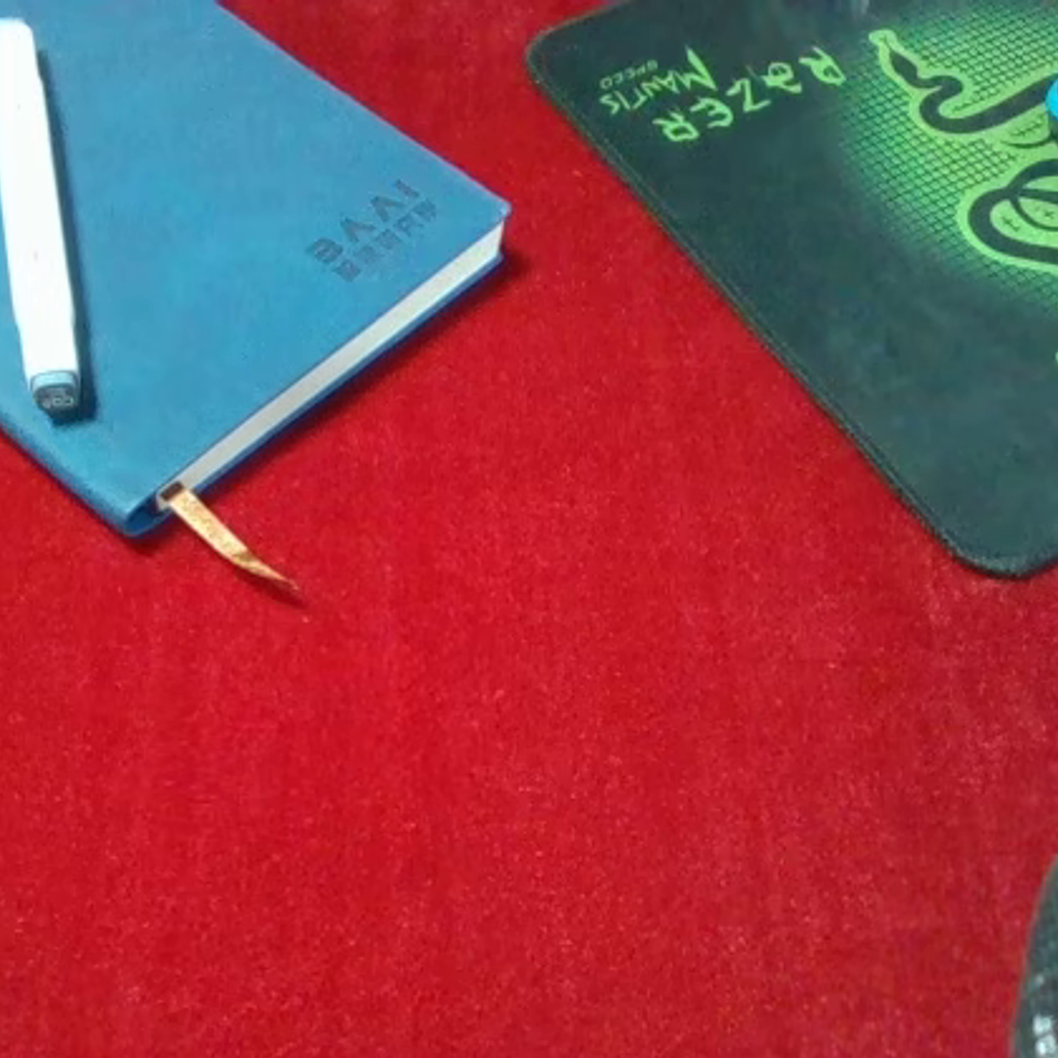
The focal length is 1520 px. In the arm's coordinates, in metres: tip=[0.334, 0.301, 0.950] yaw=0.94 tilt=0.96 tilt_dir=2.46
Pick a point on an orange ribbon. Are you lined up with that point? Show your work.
Orange ribbon: pixel (235, 535)
Going straight down, the gripper lands: below the picture
Error right in the picture ~ -0.011 m
Error up in the picture ~ 0.194 m
Picture right, in the arm's axes = (cos(yaw), sin(yaw)) = (cos(0.94), sin(0.94)) = (0.590, 0.808)
Picture up, in the arm's axes = (-sin(yaw), cos(yaw)) = (-0.808, 0.590)
Move = error right * picture right + error up * picture up = -0.011 * (0.590, 0.808) + 0.194 * (-0.808, 0.590) = (-0.163, 0.106) m
New position = tip + move = (0.334, 0.301) + (-0.163, 0.106) = (0.171, 0.407) m
Length of the move = sqrt((-0.163)**2 + 0.106**2) = 0.194 m
Lined up (within 0.02 m)? 0.194 >= 0.02, so no
